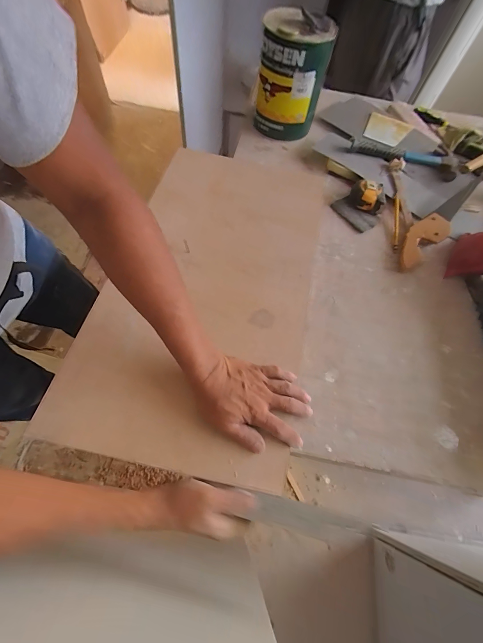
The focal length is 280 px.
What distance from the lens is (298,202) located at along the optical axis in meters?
0.64

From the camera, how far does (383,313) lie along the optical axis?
0.53 meters

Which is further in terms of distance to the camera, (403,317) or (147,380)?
(403,317)

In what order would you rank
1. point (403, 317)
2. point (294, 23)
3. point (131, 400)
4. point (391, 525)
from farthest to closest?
point (391, 525)
point (294, 23)
point (403, 317)
point (131, 400)

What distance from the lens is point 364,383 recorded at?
0.47 m

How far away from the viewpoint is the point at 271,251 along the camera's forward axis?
555 mm

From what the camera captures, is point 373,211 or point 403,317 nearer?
point 403,317

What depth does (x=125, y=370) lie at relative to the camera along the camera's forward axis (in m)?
0.43

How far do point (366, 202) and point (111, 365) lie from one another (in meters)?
0.63

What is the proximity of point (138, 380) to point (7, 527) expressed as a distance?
0.670ft

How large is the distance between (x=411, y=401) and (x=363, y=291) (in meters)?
0.22

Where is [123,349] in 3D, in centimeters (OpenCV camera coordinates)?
(-19.0, 4.5, 44.6)

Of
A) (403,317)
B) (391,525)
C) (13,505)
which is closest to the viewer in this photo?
(13,505)

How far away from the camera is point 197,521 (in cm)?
33.6

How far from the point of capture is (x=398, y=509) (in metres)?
1.02

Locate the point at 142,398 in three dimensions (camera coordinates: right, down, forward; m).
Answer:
(-0.149, 0.115, 0.417)

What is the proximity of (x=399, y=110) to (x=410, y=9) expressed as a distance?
0.35 meters

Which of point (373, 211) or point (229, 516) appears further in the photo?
point (373, 211)

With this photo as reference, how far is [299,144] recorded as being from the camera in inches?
28.99

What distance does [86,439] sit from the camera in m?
0.38

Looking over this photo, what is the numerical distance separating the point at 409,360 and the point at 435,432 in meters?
0.12

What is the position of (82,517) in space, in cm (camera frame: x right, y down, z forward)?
(-17.9, 22.1, 31.3)

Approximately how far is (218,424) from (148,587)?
217mm
